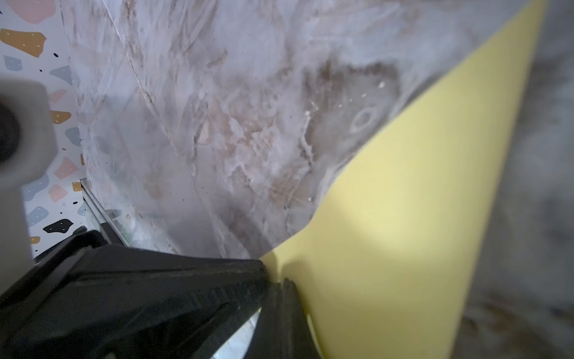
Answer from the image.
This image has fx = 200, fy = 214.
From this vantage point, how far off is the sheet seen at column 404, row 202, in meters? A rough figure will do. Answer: Around 0.06 meters.
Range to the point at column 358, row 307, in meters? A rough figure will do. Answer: That's 0.07 meters.
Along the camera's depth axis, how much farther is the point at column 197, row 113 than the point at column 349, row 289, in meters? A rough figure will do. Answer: The point at column 197, row 113 is 0.05 meters farther back.
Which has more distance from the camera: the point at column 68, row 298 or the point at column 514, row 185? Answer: The point at column 68, row 298, by depth.
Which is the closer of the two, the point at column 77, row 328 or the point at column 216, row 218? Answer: The nearer one is the point at column 77, row 328.
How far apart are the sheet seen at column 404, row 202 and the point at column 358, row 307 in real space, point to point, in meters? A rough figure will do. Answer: About 0.04 meters, straight-line.
